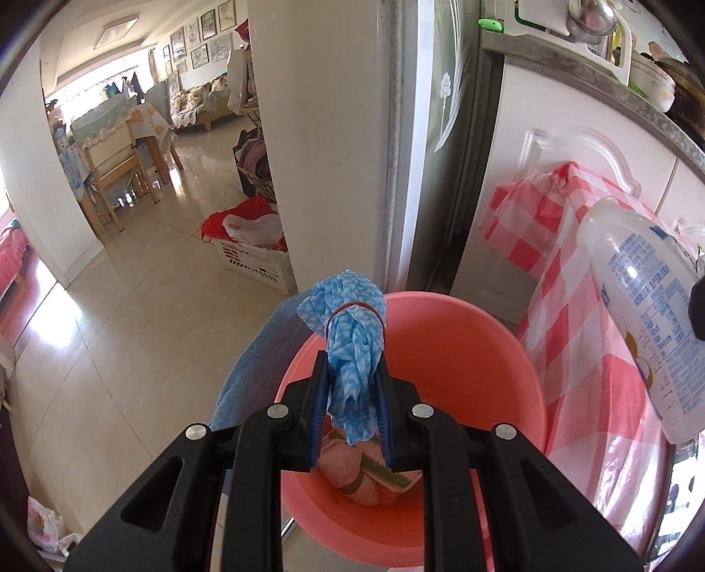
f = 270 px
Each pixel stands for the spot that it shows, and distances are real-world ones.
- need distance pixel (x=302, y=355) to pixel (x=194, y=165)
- 254.6 cm
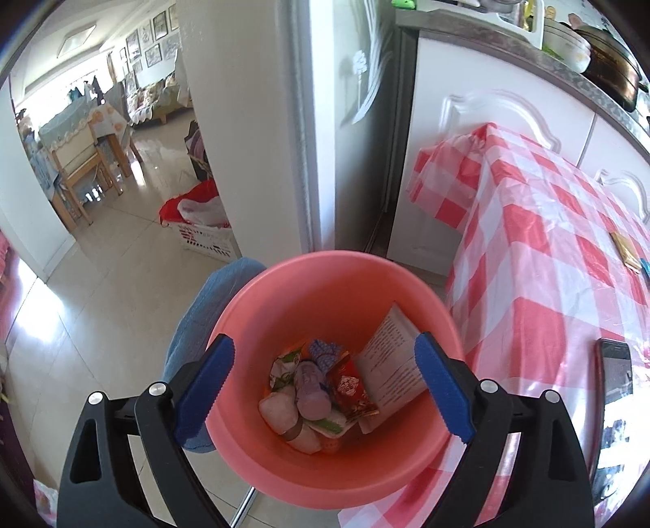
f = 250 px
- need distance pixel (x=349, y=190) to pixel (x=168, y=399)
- 51.4 cm
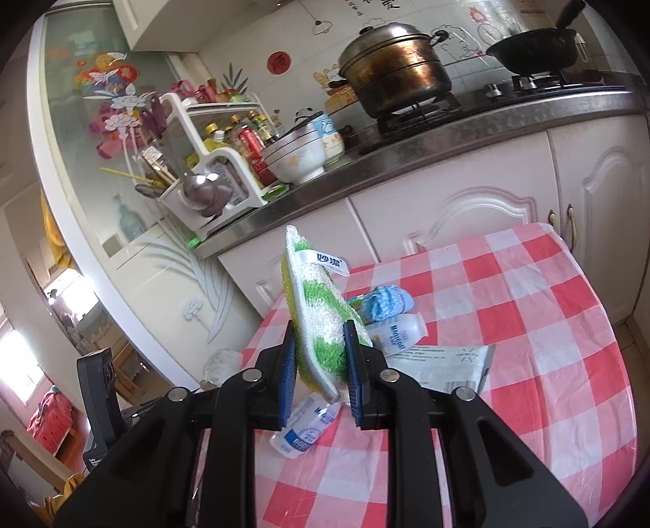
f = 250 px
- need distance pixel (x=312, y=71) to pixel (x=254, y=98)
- 24.7 cm
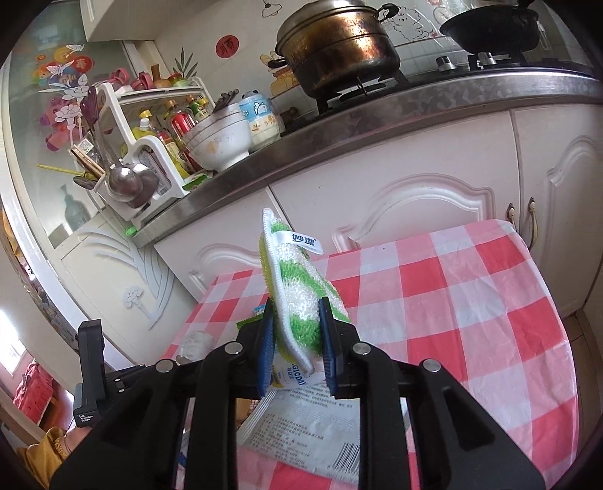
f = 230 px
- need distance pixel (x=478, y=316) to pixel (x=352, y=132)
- 25.4 cm
